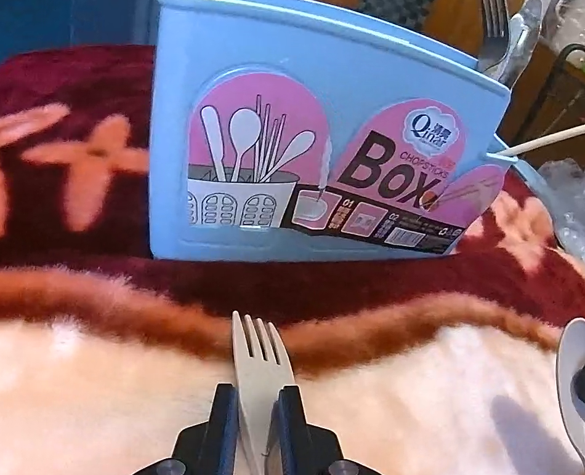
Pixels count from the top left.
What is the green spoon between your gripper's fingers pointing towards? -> It's a beige fork rather than a green spoon, and it points towards the box.
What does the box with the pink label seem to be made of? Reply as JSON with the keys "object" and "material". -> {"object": "box with the pink label", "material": "plastic"}
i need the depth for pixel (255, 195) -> 0.15 m
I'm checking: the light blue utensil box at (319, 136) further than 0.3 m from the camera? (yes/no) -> No
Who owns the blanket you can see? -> I can't tell who owns the blanket from this photo.
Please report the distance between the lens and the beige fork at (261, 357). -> 0.13 m
